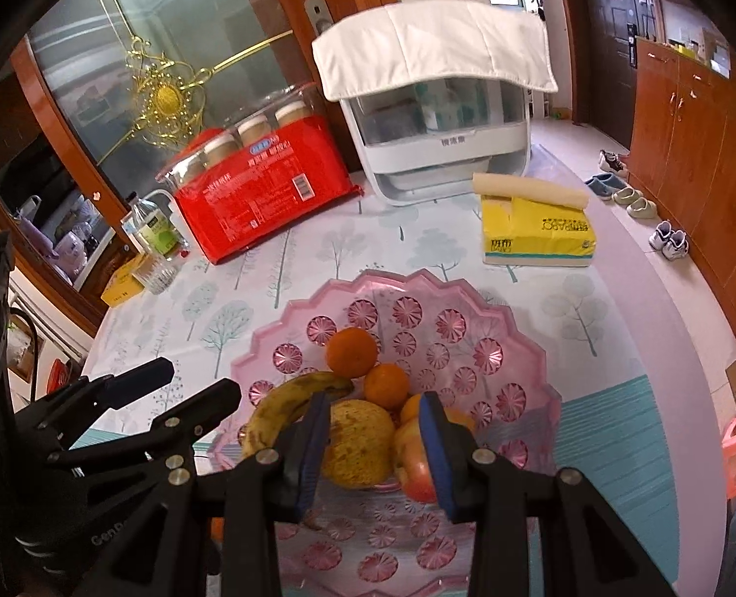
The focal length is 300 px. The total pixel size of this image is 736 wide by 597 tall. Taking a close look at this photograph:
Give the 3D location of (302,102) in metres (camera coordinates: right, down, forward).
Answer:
(-0.109, -0.329, 0.415)

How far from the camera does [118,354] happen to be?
46.6 cm

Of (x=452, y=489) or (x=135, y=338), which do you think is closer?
(x=452, y=489)

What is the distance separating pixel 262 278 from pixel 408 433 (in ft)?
1.137

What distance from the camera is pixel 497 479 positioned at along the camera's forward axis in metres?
0.062

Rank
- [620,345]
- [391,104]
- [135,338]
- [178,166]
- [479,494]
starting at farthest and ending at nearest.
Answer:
[135,338]
[178,166]
[391,104]
[620,345]
[479,494]

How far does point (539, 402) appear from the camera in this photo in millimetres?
173

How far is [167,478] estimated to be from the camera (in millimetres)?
58

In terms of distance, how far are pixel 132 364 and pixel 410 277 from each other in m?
0.530

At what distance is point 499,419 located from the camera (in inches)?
7.83

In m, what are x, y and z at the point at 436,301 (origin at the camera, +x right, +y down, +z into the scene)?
(0.060, 0.002, 0.258)

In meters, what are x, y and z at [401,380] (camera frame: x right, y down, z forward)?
(0.028, 0.068, 0.243)

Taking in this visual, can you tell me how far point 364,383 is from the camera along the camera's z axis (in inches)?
10.01

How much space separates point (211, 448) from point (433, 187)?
17.26 inches

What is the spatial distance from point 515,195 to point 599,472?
0.959ft

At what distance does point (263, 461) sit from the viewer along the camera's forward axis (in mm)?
72

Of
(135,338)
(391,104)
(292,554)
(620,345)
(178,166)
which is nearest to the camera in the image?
(292,554)

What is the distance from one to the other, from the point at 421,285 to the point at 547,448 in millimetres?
169

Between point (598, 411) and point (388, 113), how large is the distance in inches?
16.01

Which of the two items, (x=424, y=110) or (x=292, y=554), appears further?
(x=424, y=110)

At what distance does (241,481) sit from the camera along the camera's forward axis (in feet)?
0.204

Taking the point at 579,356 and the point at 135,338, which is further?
the point at 135,338

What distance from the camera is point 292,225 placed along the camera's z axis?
1.672 feet
